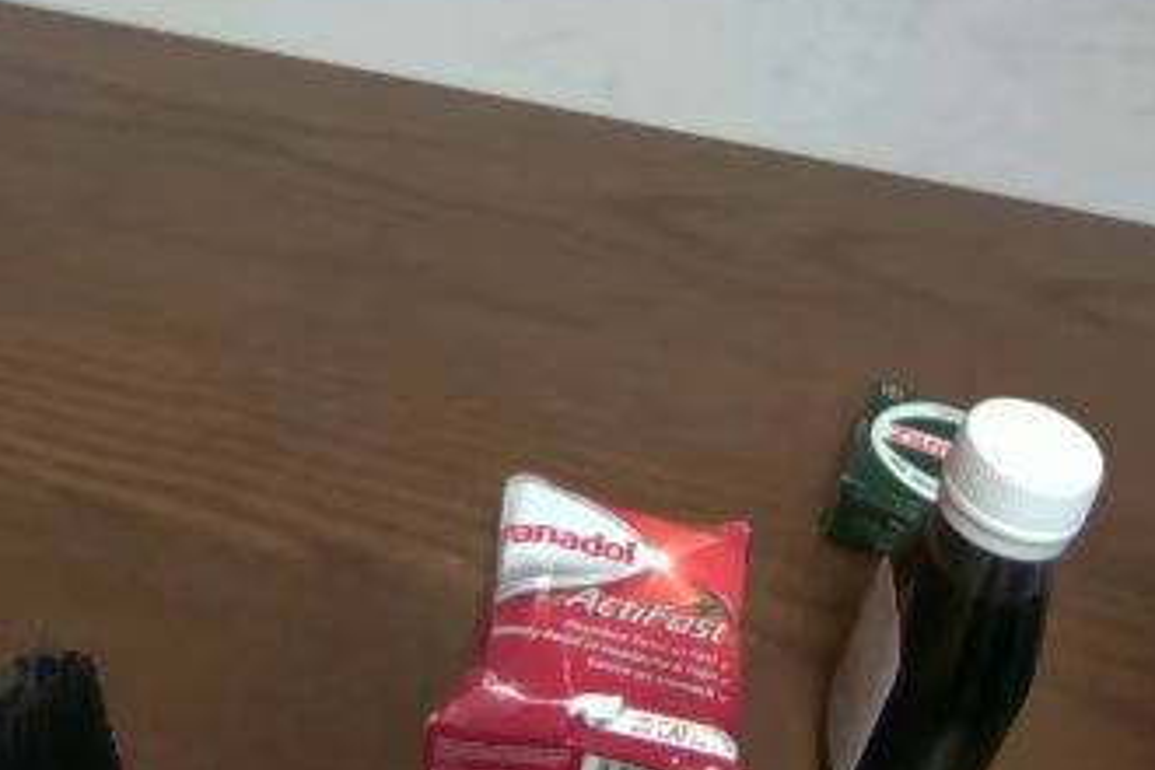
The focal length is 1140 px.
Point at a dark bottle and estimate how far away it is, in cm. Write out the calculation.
Position in the image: (943, 645)
Edge pixels: (868, 589), (1037, 656)
Size in pixels = √((1037 - 868)² + (656 - 589)²) = 182 px
True size ≈ 4.0 cm
Distance = focal length × true size / size in pixels = 1140 × 4.0 / 182 = 25.1 cm
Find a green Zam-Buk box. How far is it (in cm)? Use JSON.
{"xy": [904, 435], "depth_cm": 37.2}
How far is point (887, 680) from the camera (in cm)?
25.4
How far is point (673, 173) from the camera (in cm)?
57.9
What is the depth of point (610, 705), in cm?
25.4
